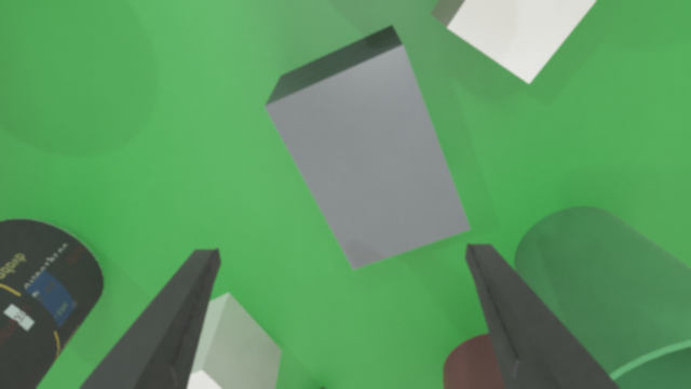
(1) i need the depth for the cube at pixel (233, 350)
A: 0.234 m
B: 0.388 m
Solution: A: 0.234 m
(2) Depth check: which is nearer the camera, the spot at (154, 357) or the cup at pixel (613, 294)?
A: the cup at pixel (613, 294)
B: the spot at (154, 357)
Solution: B: the spot at (154, 357)
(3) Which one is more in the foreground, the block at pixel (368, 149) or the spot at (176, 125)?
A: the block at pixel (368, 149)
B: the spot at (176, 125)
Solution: A: the block at pixel (368, 149)
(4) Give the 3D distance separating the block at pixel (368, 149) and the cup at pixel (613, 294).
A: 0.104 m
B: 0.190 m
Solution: A: 0.104 m
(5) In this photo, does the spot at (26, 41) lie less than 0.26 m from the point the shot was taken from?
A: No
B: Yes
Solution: B: Yes
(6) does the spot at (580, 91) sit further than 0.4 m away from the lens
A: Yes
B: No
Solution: B: No
